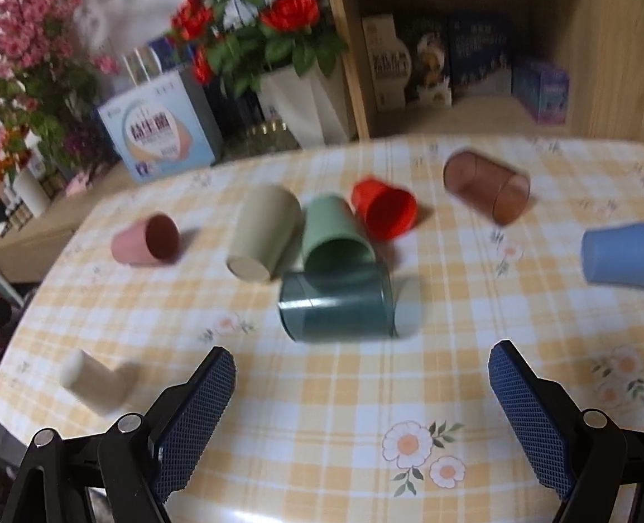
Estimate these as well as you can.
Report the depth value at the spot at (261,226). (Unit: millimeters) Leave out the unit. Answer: 380
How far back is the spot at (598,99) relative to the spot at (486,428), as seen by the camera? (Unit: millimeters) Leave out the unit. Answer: 175
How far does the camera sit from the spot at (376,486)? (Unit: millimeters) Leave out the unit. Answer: 216
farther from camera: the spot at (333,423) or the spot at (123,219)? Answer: spot at (123,219)
